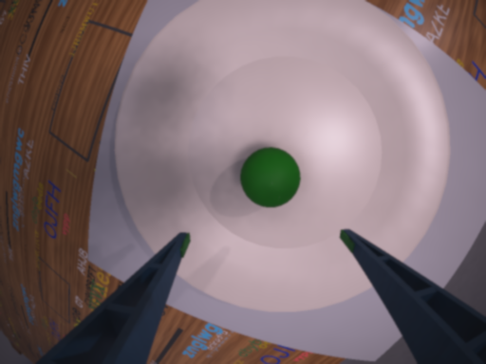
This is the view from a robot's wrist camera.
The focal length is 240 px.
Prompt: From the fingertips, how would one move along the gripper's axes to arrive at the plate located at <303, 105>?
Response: 0.032 m right, 0.061 m up and 0.077 m forward to reach the plate.

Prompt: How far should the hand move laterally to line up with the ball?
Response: Close to 0.005 m right.

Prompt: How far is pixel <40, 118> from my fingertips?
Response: About 0.277 m straight-line.

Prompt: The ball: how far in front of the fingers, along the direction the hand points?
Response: Around 0.041 m to go.

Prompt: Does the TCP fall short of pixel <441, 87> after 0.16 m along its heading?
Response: nope

